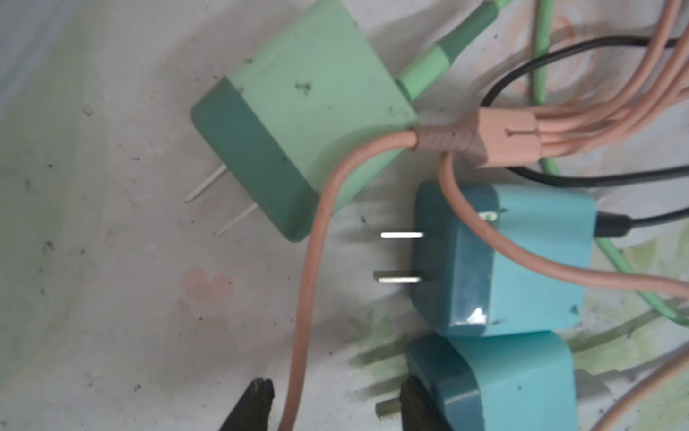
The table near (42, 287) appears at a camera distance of 0.099 m.
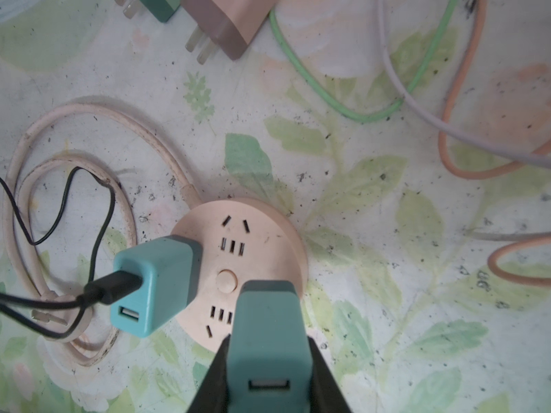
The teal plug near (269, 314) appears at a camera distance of 0.082 m.
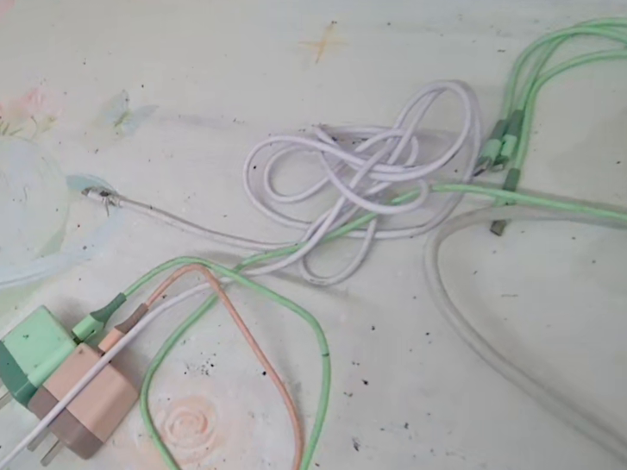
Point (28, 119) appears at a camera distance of 0.441 m.
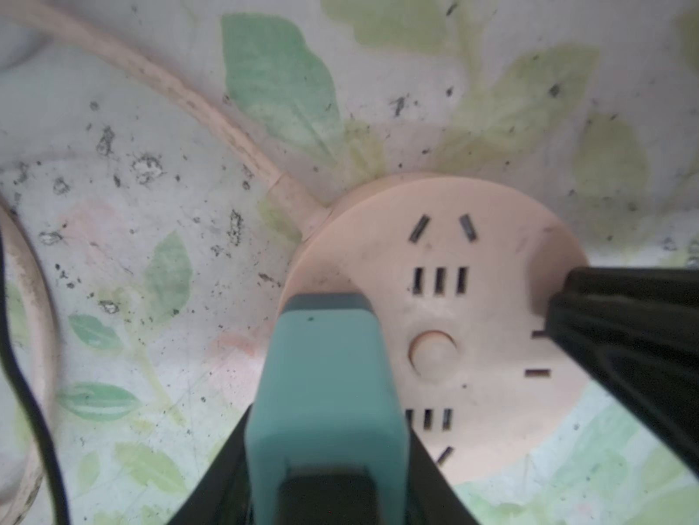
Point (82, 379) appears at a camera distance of 0.120 m.
